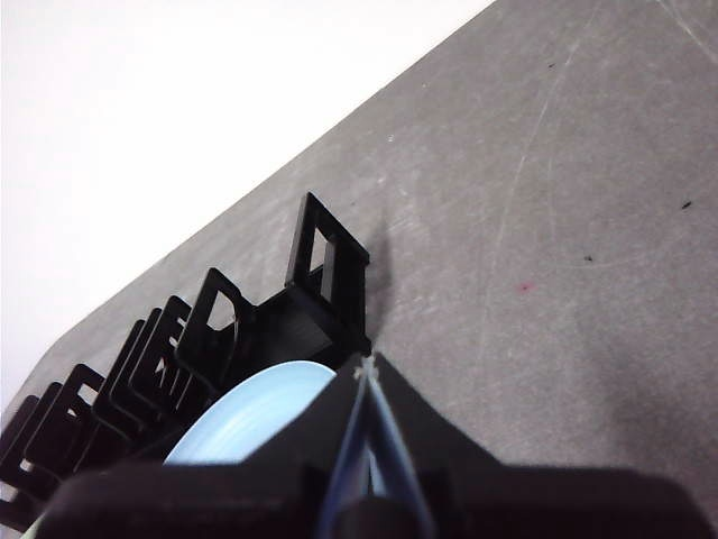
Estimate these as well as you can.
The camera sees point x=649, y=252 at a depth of ten inches.
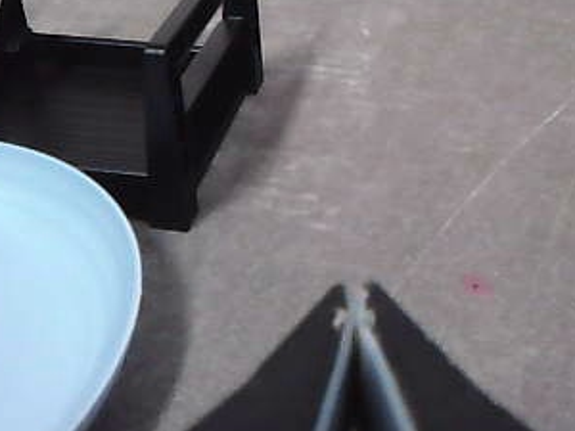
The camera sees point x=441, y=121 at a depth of fifteen inches.
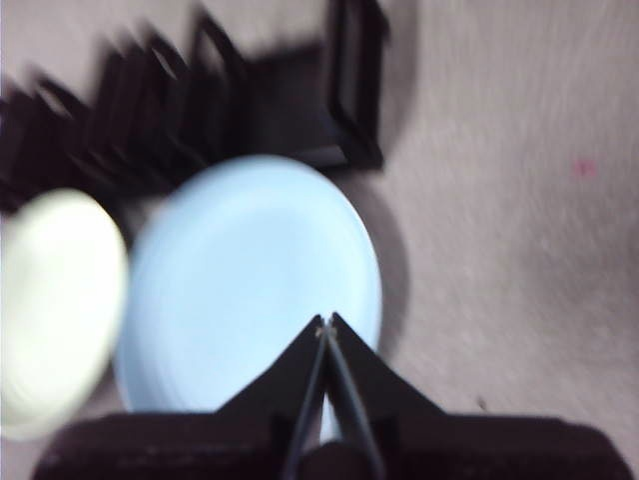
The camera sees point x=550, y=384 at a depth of nine inches.
